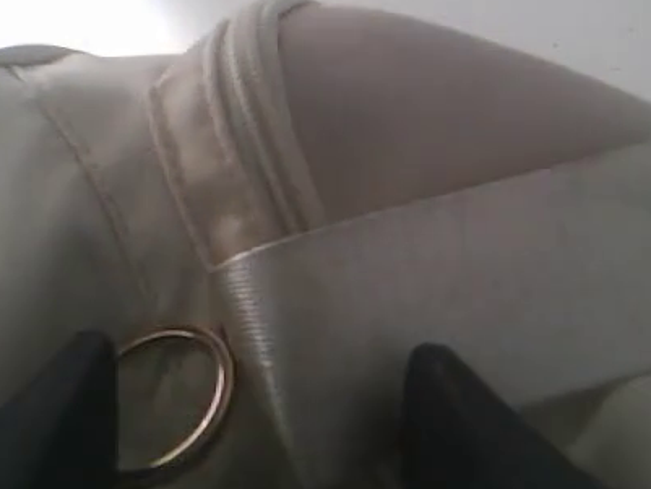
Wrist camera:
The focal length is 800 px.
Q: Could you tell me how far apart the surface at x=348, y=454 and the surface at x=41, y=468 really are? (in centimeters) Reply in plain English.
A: The Euclidean distance from the surface at x=348, y=454 to the surface at x=41, y=468 measures 5.8 cm.
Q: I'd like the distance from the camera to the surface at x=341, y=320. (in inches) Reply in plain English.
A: In camera coordinates, the surface at x=341, y=320 has a depth of 5.2 in.
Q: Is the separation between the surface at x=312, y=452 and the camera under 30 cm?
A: Yes.
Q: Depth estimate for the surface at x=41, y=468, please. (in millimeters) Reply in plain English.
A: The distance from the camera to the surface at x=41, y=468 is 83 mm.
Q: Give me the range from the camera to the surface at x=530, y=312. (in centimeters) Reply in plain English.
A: From where the picture was taken, the surface at x=530, y=312 is about 13.7 cm away.
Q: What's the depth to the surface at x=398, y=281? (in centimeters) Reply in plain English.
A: In this image, the depth of the surface at x=398, y=281 is roughly 13.5 cm.
